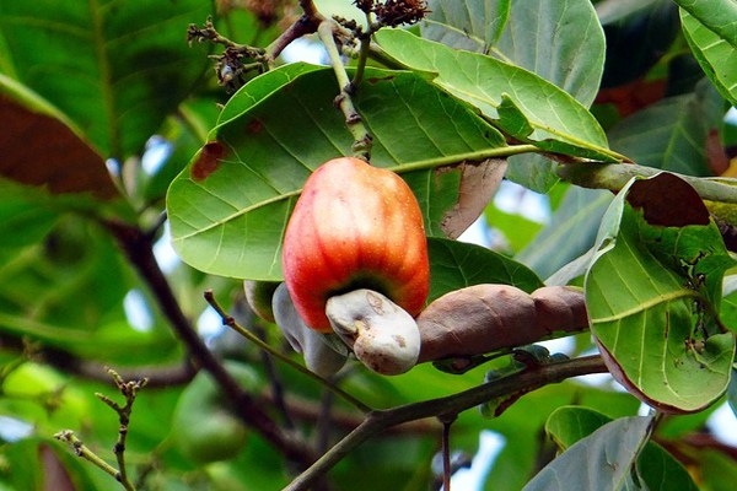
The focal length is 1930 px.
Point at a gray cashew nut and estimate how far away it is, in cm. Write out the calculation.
Location: (306, 338)
Endpoints: (273, 297), (335, 372)
Apparent span = sqrt((335 - 273)^2 + (372 - 297)^2) = 97 px
Physical span: about 3.7 cm
Depth = focal length * physical span / apparent span = 1930 * 3.7 / 97 = 73.6 cm
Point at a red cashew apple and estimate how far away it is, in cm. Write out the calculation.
Location: (355, 239)
Endpoints: (319, 330), (382, 168)
Apparent span = sqrt((382 - 319)^2 + (330 - 168)^2) = 174 px
Physical span: about 6.1 cm
Depth = focal length * physical span / apparent span = 1930 * 6.1 / 174 = 67.7 cm
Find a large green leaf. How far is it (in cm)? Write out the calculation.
Location: (300, 143)
Endpoints: (170, 209), (467, 108)
Apparent span = sqrt((467 - 170)^2 + (209 - 108)^2) = 314 px
Physical span: about 12.5 cm
Depth = focal length * physical span / apparent span = 1930 * 12.5 / 314 = 76.8 cm
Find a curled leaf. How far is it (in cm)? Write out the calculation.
Location: (498, 319)
Endpoints: (420, 332), (585, 306)
Apparent span = sqrt((585 - 420)^2 + (332 - 306)^2) = 167 px
Physical span: about 6.2 cm
Depth = focal length * physical span / apparent span = 1930 * 6.2 / 167 = 71.7 cm
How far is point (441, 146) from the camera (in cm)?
79.5
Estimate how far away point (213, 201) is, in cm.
76.8
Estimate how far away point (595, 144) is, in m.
0.786
